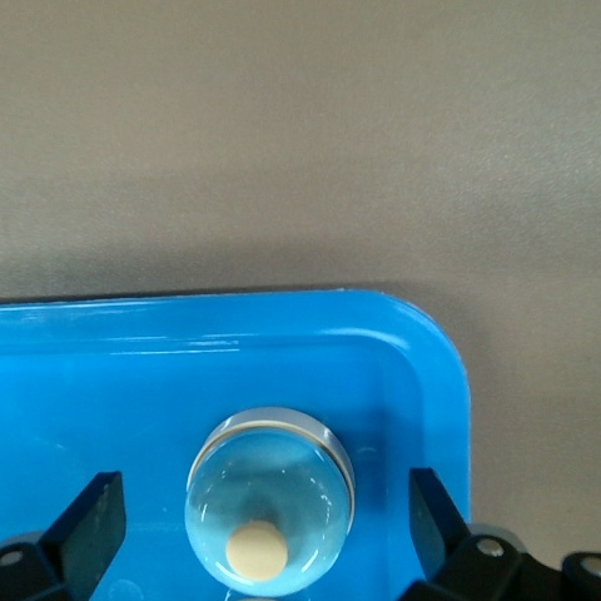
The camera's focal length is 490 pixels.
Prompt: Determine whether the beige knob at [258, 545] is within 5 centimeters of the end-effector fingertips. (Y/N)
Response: Y

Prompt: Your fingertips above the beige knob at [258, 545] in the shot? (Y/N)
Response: Y

